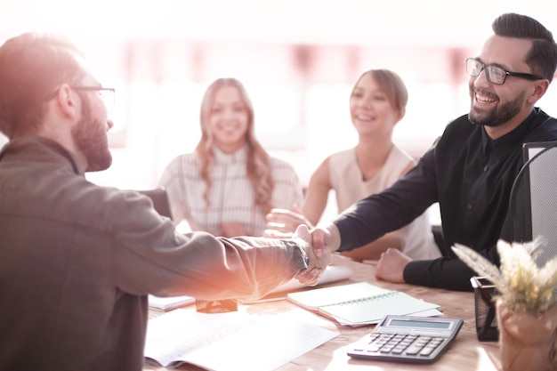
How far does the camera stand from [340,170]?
297cm

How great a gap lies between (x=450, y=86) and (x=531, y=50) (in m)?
3.80

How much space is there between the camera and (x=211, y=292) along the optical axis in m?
1.07

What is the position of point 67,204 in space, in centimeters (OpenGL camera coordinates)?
(-33, -3, -92)

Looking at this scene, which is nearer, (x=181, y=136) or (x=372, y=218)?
(x=372, y=218)

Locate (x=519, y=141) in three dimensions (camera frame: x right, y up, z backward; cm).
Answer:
(81, 15, -198)

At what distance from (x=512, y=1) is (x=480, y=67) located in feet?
12.4

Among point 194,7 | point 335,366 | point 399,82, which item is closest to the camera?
point 335,366

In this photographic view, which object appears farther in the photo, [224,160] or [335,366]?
[224,160]

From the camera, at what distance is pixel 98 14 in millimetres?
5141

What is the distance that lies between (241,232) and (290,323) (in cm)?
153

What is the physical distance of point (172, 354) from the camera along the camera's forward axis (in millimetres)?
1188

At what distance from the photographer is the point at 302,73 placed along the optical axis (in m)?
5.47

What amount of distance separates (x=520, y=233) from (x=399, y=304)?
368 mm

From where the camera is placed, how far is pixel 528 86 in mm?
1979

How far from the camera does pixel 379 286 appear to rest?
1.80 meters

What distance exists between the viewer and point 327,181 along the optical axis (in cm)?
301

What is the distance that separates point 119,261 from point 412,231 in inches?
81.4

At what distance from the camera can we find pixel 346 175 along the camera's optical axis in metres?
2.96

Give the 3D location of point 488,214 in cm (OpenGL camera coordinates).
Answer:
(69, -10, -195)

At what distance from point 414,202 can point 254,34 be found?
11.5ft

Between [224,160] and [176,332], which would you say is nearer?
[176,332]

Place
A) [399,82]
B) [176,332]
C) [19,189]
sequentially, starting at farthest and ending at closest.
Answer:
[399,82], [176,332], [19,189]
